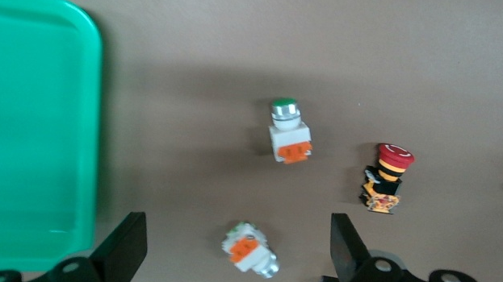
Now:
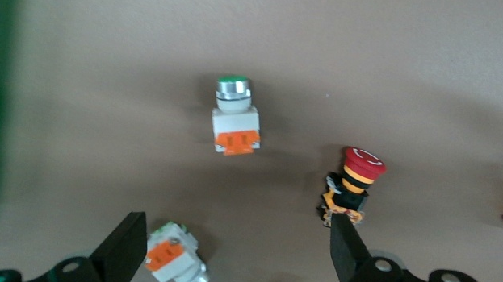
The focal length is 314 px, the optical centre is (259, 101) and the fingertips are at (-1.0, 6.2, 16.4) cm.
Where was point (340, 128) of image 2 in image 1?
[372, 129]
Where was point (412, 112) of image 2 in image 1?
[431, 109]
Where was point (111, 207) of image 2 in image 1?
[193, 215]
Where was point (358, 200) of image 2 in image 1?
[394, 186]
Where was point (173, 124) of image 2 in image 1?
[238, 142]
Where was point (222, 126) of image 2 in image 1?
[281, 142]
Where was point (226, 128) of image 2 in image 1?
[284, 143]
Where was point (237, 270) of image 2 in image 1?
[300, 255]
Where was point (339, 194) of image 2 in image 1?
[378, 183]
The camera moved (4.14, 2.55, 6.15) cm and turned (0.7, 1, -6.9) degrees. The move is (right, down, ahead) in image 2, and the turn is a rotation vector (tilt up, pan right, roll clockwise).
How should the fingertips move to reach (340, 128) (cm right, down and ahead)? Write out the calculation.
Match in image 1: (372, 129)
Lens distortion: small
Corrected for the turn = (372, 129) rotated by (-0.7, -1, 6.9) degrees = (362, 146)
Shift in x = 362 - 340 = 22 px
Pixels from centre = 362 - 259 = 103 px
Depth = (focal length * move right - pixels from centre * move ahead) / shift = (314 * 4.14 - 103 * 6.15) / 22 = (1299.96 - 633.45) / 22 = 666.51 / 22 = 30.3 cm
Right of the camera = (x - centre x) * depth / focal length = (340 - 259) * 30.3 / 314 = 7.8 cm
Down from the camera = (y - centre y) * depth / focal length = (128 - 101) * 30.3 / 314 = 2.6 cm
From the fingertips = (right, down, depth) - fingertips = (7.8, 2.6, 30.3) - (-1.0, 6.2, 16.4) = (8.8, -3.6, 13.9) cm
Would closing now pinch that exact spot? no
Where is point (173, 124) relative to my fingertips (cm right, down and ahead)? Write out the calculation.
Match in image 1: (238, 142)
Lens distortion: small
Corrected for the turn = (238, 142) rotated by (-0.7, -1, 6.9) degrees = (227, 143)
Shift in x = 227 - 173 = 54 px
Pixels from centre = 227 - 259 = -32 px
Depth = (focal length * move right - pixels from centre * move ahead) / shift = (314 * 4.14 - (-32) * 6.15) / 54 = (1299.96 - (-196.8)) / 54 = 1496.76 / 54 = 27.7 cm
Right of the camera = (x - centre x) * depth / focal length = (173 - 259) * 27.7 / 314 = -7.6 cm
Down from the camera = (y - centre y) * depth / focal length = (124 - 101) * 27.7 / 314 = 2.0 cm
From the fingertips = (right, down, depth) - fingertips = (-7.6, 2.0, 27.7) - (-1.0, 6.2, 16.4) = (-6.6, -4.2, 11.3) cm
Would closing now pinch that exact spot? no
